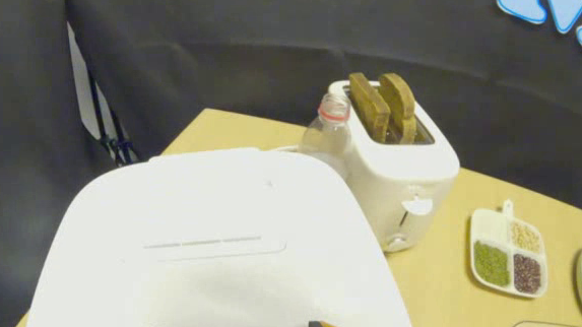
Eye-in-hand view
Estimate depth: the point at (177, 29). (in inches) 23.5 in
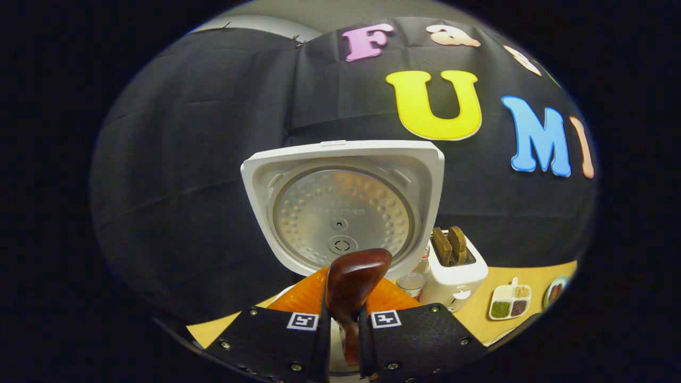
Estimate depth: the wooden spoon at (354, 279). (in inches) 2.8 in
